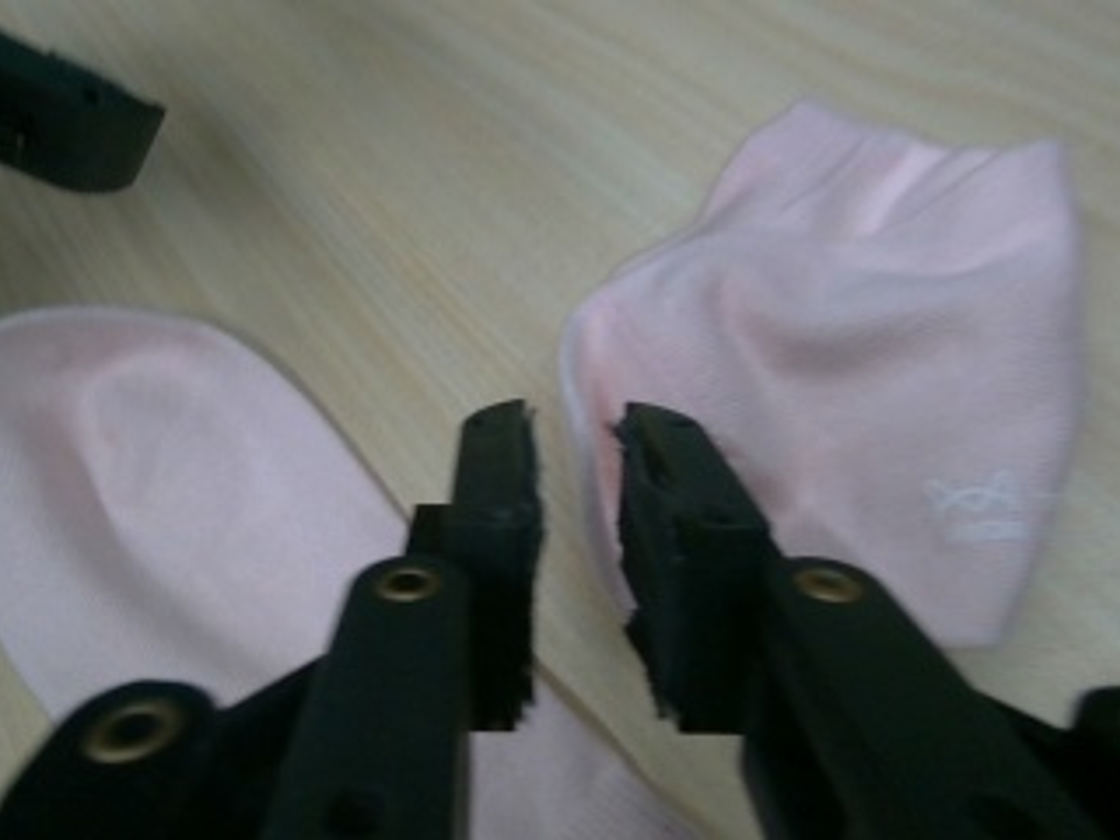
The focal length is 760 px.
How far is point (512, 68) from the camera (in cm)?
19.8
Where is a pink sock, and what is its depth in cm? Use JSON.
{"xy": [841, 323], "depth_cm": 13.5}
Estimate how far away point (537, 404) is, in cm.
15.7
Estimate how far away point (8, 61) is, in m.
0.127
